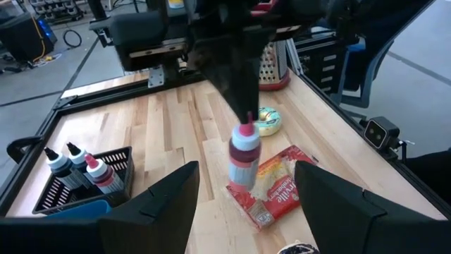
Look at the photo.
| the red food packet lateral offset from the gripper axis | 2.2 inches right. |
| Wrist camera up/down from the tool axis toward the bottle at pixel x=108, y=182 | Down. |
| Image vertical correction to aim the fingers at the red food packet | Down. |
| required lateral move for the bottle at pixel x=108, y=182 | Left. |
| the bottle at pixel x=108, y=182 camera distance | 15.2 inches. |
